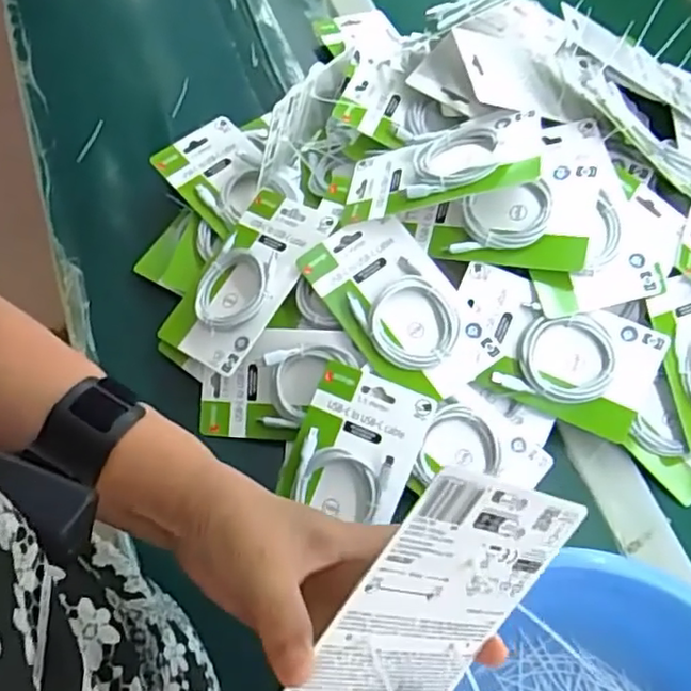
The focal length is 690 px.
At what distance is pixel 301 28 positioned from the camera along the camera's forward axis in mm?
875

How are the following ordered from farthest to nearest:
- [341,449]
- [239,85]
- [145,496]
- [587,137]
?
[239,85] → [587,137] → [341,449] → [145,496]

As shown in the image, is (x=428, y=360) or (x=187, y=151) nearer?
(x=428, y=360)

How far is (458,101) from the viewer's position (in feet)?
2.23

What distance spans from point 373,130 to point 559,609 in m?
0.47

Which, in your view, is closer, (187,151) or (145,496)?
(145,496)

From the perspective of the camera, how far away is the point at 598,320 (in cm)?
59.6

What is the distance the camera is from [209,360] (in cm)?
62.7

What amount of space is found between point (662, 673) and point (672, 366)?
0.820ft

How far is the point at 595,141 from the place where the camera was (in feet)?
2.12

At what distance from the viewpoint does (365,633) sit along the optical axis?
277mm

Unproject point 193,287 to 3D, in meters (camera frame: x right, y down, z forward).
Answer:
(-0.152, -0.058, 0.686)

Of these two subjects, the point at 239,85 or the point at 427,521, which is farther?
the point at 239,85

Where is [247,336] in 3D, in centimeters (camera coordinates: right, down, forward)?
(-8.9, -0.8, 62.6)

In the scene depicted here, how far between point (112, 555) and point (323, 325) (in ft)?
0.94

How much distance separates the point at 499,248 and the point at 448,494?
0.39 metres

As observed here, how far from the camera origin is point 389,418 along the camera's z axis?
1.942ft

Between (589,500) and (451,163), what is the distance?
0.33m

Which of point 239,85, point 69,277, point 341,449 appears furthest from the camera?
point 239,85

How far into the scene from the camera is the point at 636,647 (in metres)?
0.53

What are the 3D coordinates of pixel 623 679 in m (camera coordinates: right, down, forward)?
(0.218, 0.262, 0.540)

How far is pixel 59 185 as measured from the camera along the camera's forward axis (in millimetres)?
761

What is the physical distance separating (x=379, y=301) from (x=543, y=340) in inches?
5.88
